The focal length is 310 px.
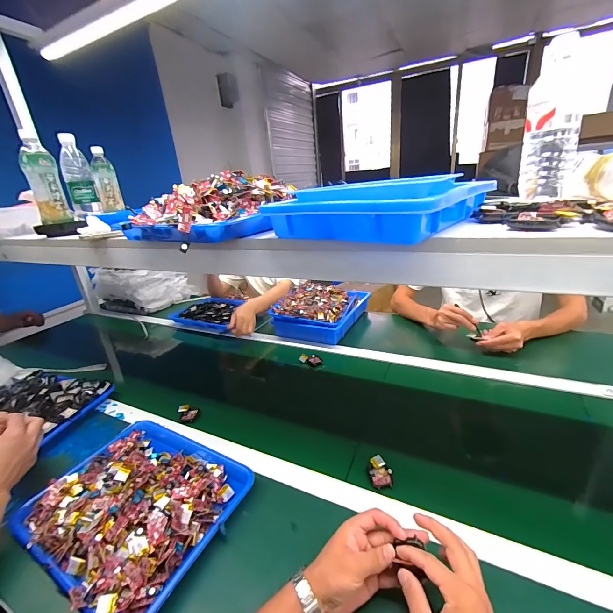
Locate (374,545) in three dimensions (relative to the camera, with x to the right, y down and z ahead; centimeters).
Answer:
(8.4, 29.4, 38.3)

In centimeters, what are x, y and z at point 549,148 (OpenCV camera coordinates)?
(37.1, -24.2, 47.7)

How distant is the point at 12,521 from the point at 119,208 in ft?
2.652

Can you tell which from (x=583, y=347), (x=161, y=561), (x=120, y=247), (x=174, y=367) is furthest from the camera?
(x=174, y=367)

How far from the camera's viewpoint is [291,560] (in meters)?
0.432

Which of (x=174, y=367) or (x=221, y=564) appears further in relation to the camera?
(x=174, y=367)

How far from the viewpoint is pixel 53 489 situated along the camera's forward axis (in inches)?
20.46

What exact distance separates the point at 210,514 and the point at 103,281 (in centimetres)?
121.0

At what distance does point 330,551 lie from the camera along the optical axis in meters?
0.376

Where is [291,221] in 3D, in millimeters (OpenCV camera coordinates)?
(-18, -103, 378)

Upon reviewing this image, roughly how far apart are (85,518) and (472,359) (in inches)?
36.29

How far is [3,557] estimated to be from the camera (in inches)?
18.12

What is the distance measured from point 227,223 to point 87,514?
1.571 feet

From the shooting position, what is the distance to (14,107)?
1.038 metres

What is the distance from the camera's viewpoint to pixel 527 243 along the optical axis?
0.305 meters

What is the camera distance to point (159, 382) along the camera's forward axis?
5.914 ft

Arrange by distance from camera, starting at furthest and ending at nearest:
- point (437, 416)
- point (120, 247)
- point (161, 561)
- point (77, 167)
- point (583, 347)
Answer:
point (437, 416) → point (583, 347) → point (77, 167) → point (120, 247) → point (161, 561)

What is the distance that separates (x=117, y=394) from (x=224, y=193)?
157.7 cm

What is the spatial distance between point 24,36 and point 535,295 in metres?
1.856

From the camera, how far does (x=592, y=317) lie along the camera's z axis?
2.187 m

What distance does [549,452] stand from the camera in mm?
842

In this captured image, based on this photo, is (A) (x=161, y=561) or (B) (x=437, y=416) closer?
(A) (x=161, y=561)

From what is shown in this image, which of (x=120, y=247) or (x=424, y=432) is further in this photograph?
(x=424, y=432)
